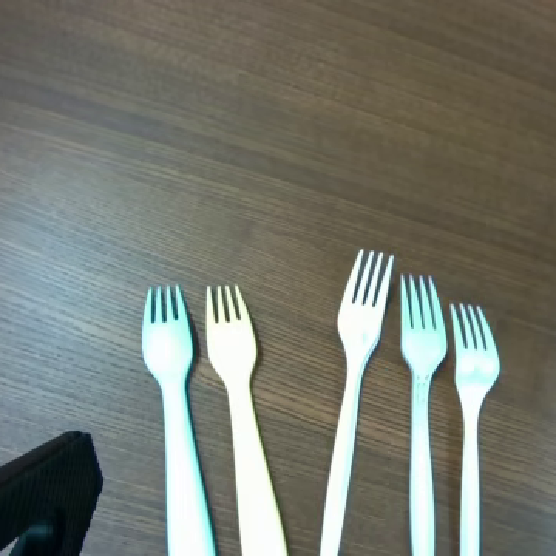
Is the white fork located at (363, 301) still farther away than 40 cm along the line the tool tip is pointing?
no
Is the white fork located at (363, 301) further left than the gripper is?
no
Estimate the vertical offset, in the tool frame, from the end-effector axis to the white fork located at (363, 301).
down by 7.3 cm
